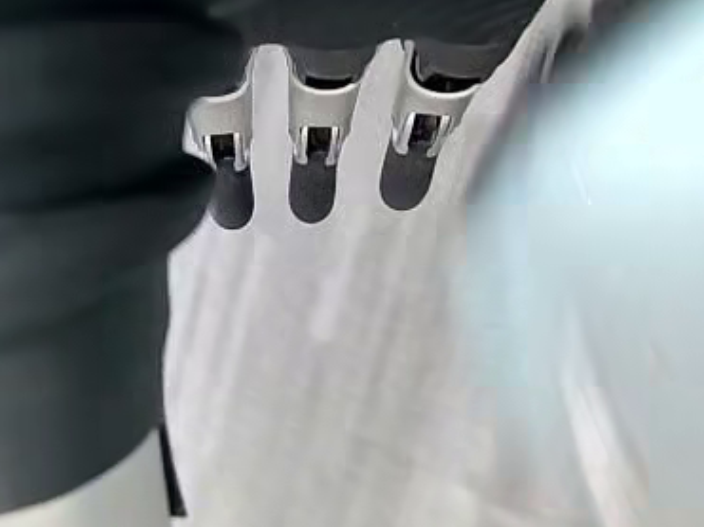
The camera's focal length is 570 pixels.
Can you tell me whether point (253, 313) or point (243, 65) is closer to the camera? Answer in a sentence.
Answer: Depth-wise, of point (253, 313) and point (243, 65), the nearer is point (243, 65).
I'm trying to tell which is farther from the camera, point (403, 120) or point (18, 520). Answer in a sentence.
Answer: Between point (18, 520) and point (403, 120), the one that lies farther from the camera is point (403, 120).
What is the distance between the camera and point (143, 412) in millimeters? Answer in a sentence.
Answer: From the viewpoint of this photo, point (143, 412) is 69 millimetres away.
At what distance from the camera does point (103, 361) appear in millimeters? Answer in a sentence.
Answer: Point (103, 361) has a depth from the camera of 61 millimetres.
Camera-to-point (118, 493) range in millimeters? Answer in a sentence.
Answer: Point (118, 493) has a depth from the camera of 68 millimetres.
Measure how far point (253, 313) and point (243, 65) are from each other. (Unit: millimeters) Answer in a sentence.
Answer: Measured in 3D, the distance from point (253, 313) to point (243, 65) is 588 millimetres.
